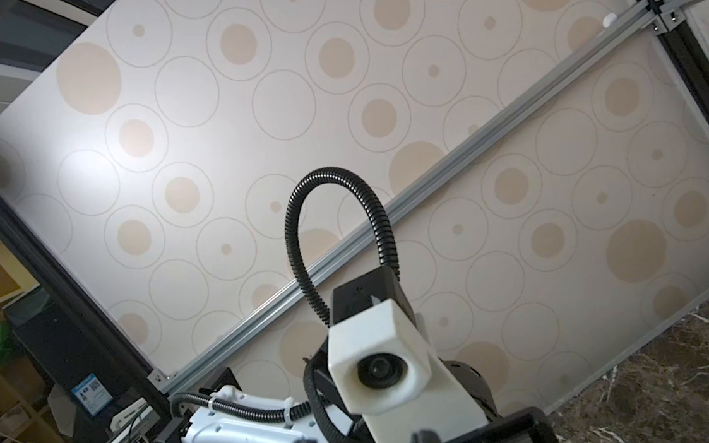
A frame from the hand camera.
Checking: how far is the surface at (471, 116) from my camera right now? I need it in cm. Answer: 69.5 cm.
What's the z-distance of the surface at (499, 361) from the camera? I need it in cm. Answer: 76.4 cm or so.
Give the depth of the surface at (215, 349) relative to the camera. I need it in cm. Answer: Maybe 74.6 cm.
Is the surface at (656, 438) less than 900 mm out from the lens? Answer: yes
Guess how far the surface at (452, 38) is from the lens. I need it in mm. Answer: Looks like 676 mm.
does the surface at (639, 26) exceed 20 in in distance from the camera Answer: yes
